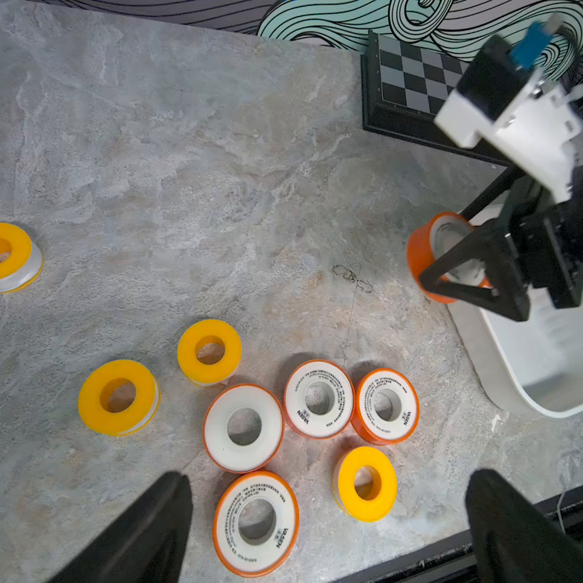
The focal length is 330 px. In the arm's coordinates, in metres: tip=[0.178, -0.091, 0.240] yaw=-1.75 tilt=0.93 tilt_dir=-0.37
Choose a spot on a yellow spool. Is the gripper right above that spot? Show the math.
Yellow spool: at (369, 508)
Where the gripper would land: (268, 464)
Gap right in the picture: about 0.093 m
Gap up in the picture: about -0.034 m
Picture right, in the arm's axes = (cos(yaw), sin(yaw)) = (cos(-1.75), sin(-1.75)) = (-0.178, -0.984)
Picture up, in the arm's axes = (-sin(yaw), cos(yaw)) = (0.984, -0.178)
Move = gap right * picture right + gap up * picture up = 0.093 * (-0.178, -0.984) + (-0.034) * (0.984, -0.178) = (-0.050, -0.085) m
Goal = tip + move = (0.178, -0.091) + (-0.050, -0.085) = (0.128, -0.176) m
Distance to move = sqrt((-0.050)^2 + (-0.085)^2) = 0.099 m
Lined up (within 0.02 m)? 0.099 >= 0.02, so no
